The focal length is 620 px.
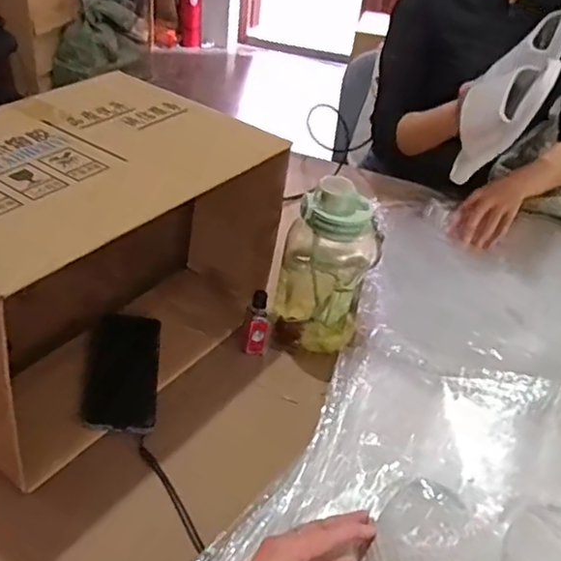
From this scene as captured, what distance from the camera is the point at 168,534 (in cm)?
59.5

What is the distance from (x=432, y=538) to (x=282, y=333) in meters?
0.330

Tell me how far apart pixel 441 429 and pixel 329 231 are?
0.787 feet

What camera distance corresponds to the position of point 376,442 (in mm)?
647

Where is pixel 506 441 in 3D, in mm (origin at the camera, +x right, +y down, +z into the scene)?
(226, 165, 653)

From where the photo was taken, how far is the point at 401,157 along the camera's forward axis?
1.244m

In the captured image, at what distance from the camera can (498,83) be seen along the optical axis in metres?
0.935

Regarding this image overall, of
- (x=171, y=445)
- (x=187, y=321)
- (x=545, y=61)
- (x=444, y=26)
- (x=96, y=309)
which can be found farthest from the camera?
(x=444, y=26)

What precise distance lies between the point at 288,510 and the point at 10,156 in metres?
0.435

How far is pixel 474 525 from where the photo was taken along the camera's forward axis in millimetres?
528

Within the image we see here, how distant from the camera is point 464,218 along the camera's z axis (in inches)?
41.97

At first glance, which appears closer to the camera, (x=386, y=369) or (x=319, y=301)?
(x=386, y=369)

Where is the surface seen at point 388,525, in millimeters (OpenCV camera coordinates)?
(91, 211, 538)

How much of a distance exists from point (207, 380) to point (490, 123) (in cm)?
54.7

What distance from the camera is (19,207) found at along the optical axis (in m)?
0.522

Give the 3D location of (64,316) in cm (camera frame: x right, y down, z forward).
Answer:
(-24.9, 4.2, 69.1)

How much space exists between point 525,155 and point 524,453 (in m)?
0.763

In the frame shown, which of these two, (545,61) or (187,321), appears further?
(545,61)

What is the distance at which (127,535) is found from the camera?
571 mm

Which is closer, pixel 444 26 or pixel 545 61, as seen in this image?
pixel 545 61

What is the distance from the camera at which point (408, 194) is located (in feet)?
3.816

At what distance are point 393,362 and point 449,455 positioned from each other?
11.2cm

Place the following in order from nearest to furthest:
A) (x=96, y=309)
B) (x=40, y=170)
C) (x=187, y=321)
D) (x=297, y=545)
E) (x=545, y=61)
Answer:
(x=297, y=545) < (x=40, y=170) < (x=96, y=309) < (x=187, y=321) < (x=545, y=61)
